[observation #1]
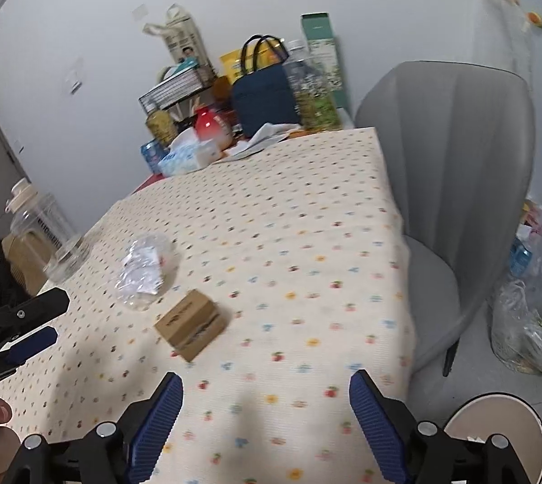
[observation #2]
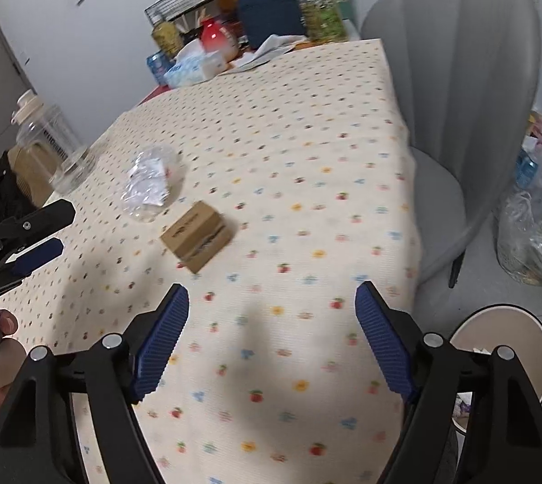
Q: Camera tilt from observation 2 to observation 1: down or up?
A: up
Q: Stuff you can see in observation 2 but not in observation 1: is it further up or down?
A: down
